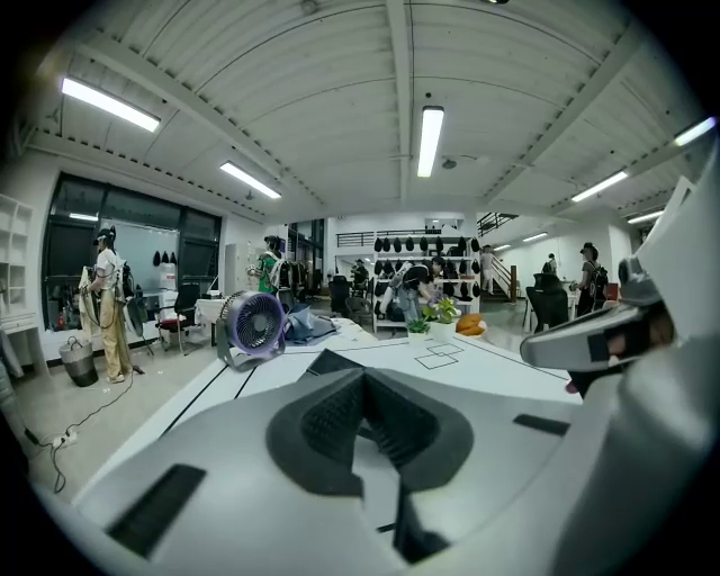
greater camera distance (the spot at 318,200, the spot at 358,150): The spot at 318,200.
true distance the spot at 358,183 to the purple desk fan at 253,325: 3.39 metres.
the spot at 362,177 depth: 2.79 metres.
